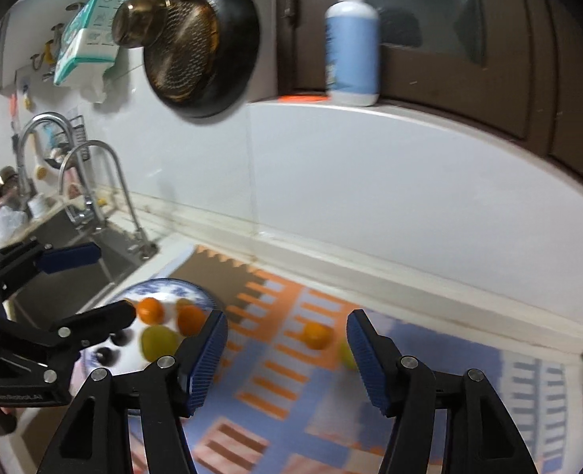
distance from the plate near [200, 293] to the point at [410, 301]? Round it. Write numbers in words.
Thirty centimetres.
From the camera's point of view, is the plate near [200, 293] or the point at [211, 265] farther away?
The point at [211, 265].
Is distance camera to the point at [201, 267] smaller than 20 centimetres? Write 1 for yes and 0 for no.
0
Work out which of the point at [410, 301] and the point at [395, 166] is closer to the camera.
The point at [395, 166].
Tell me how far into the scene the point at [118, 366] sits, measured from the camera. Round it. Write numbers in words.
Twenty-two centimetres.
Find the depth of the point at [172, 125]. Round it. Write numbers in words.
Thirty-six centimetres.
